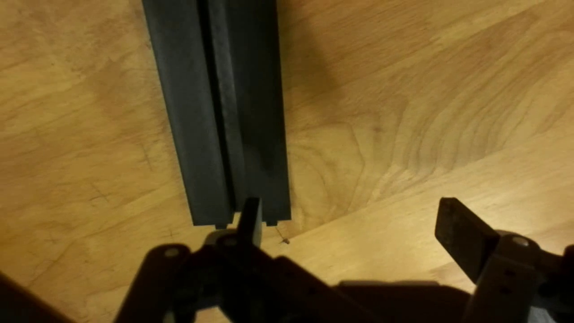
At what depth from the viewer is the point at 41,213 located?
0.225m

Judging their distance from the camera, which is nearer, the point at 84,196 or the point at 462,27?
the point at 462,27

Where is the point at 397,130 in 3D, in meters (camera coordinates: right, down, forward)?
(0.067, -0.020, 0.201)

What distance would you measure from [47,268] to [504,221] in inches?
13.19

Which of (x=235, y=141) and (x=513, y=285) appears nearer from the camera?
(x=513, y=285)

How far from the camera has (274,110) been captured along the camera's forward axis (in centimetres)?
18.2

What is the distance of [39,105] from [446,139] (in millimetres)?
244

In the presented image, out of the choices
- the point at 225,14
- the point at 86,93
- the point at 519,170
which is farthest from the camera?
the point at 519,170

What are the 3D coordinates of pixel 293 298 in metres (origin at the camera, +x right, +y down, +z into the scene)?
(0.001, 0.034, 0.081)

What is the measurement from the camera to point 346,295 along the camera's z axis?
0.085 meters

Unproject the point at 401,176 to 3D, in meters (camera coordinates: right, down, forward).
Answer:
(0.074, 0.008, 0.215)

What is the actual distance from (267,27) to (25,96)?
146 millimetres

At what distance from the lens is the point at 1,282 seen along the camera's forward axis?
24.7 centimetres

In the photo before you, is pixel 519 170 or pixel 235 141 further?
pixel 519 170

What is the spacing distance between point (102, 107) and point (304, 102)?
4.66 inches

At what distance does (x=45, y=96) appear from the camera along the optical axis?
0.190 m

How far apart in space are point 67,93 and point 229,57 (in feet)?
0.327

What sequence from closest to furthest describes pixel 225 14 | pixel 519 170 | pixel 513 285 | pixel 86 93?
pixel 513 285 < pixel 225 14 < pixel 86 93 < pixel 519 170

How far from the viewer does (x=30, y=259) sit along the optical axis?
9.55 inches

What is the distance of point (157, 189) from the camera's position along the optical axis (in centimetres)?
22.0

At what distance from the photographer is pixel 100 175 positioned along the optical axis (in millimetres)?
213

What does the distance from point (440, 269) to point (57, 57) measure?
28.7cm

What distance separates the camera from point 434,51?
0.181 m
